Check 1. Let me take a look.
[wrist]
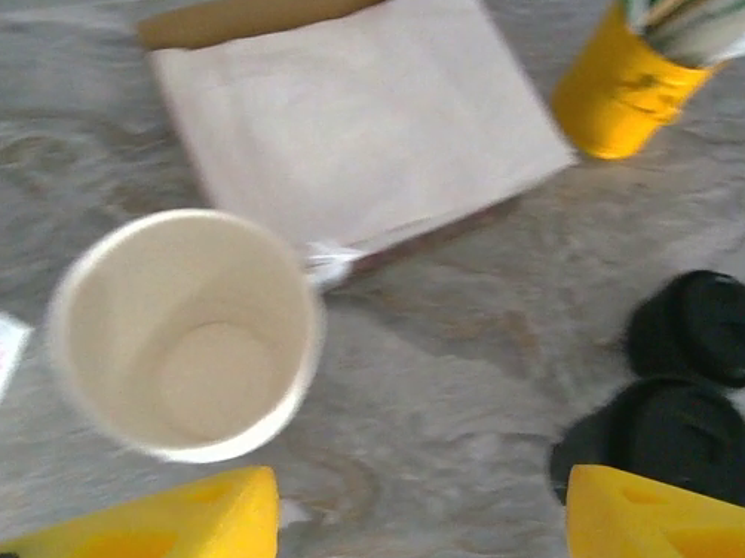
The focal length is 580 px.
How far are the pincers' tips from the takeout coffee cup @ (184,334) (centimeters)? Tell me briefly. Measured at the fingertips, my distance to the takeout coffee cup @ (184,334) is 24.0 centimeters.
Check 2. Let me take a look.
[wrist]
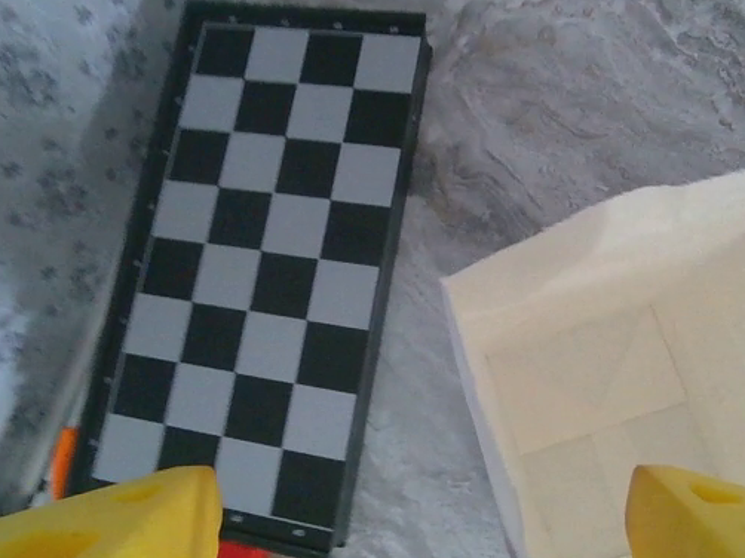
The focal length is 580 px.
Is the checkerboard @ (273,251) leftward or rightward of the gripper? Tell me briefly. Relative to my fingers, the checkerboard @ (273,251) is on my left.
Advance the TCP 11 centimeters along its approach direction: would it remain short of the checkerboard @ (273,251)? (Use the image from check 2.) yes
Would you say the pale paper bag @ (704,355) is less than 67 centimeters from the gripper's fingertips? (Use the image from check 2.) yes
